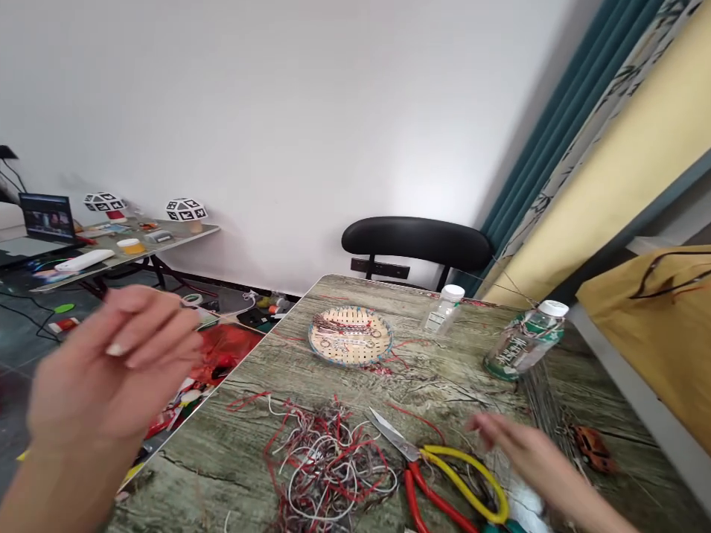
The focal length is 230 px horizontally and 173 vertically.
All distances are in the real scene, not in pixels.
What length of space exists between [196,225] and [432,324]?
120.3 centimetres

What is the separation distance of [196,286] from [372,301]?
1437 mm

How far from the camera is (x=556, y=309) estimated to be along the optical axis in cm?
36.5

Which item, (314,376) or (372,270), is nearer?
(314,376)

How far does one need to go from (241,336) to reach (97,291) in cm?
74.2

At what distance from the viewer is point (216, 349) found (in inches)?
41.56

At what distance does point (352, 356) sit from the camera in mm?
484

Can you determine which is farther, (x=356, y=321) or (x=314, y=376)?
(x=356, y=321)

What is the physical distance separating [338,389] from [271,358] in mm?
158

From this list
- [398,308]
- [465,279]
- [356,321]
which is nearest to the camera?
[356,321]

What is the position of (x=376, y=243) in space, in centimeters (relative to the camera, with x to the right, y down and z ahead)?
(7.6, -11.0, 84.9)

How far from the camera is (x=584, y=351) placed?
56.4 cm

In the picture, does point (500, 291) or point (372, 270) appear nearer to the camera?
point (500, 291)

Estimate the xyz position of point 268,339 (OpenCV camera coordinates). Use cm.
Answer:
(-19.6, 22.0, 52.1)

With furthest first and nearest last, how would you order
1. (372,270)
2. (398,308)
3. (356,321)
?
(372,270), (398,308), (356,321)

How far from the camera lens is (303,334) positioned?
0.546 m

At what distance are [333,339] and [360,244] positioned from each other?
462 millimetres

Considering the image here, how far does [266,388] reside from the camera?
41.8cm

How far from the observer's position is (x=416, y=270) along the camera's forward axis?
1.036 meters

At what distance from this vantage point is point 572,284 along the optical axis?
23.63 inches

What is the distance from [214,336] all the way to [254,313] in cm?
23.4

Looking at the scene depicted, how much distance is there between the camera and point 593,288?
18.70 inches

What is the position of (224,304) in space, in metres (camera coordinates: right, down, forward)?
(-0.832, 0.321, 1.455)
